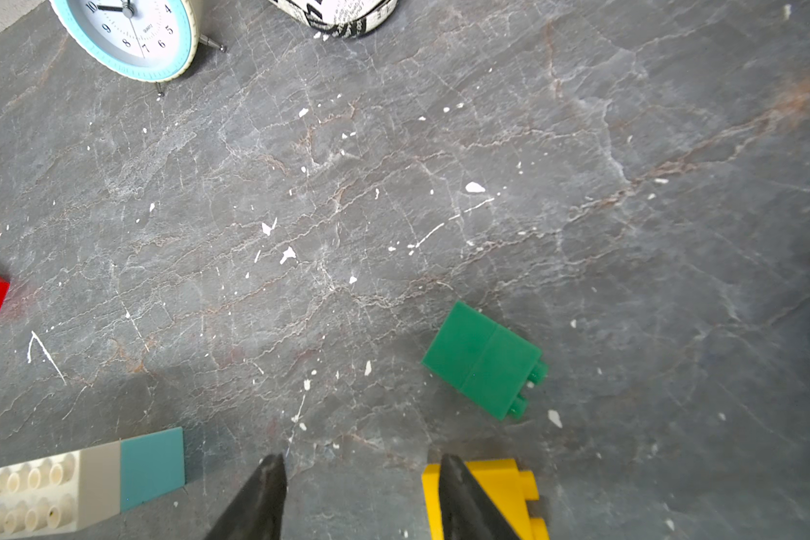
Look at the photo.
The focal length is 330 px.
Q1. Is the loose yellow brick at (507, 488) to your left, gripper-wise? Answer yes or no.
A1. no

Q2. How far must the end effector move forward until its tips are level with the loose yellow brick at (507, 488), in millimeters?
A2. approx. 17 millimeters

